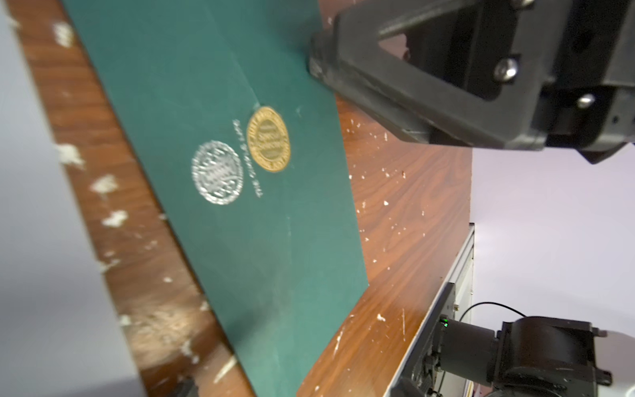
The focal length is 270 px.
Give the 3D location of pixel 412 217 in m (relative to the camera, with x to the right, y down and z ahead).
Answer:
(0.092, 0.019, 0.276)

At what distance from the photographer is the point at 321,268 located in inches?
5.86

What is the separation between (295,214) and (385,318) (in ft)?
0.499

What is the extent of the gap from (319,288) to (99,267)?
10.6cm

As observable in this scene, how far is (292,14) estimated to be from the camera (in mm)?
123

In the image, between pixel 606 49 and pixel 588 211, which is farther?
pixel 588 211

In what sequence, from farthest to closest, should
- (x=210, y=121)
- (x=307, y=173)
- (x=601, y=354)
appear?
(x=601, y=354) > (x=307, y=173) > (x=210, y=121)

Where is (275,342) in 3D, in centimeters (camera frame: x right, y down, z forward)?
(-2.0, 6.5, 12.1)

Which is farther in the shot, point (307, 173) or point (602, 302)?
point (602, 302)

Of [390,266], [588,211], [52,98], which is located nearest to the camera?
[52,98]

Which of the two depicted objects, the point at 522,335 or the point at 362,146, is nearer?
the point at 362,146

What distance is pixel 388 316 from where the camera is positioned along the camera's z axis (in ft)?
0.773

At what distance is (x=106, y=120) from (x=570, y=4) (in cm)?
14.7

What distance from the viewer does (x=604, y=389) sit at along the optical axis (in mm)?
257

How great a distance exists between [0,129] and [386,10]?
0.381 ft

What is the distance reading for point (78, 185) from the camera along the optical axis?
0.062m

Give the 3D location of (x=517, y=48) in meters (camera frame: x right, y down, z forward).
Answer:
(0.070, -0.049, 0.110)

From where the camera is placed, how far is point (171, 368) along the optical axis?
3.14 inches

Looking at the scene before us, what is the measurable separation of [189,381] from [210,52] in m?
0.102

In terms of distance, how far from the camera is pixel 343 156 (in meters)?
0.164

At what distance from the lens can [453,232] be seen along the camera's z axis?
434 mm

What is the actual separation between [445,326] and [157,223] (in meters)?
0.382

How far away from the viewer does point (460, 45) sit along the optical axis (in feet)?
0.442
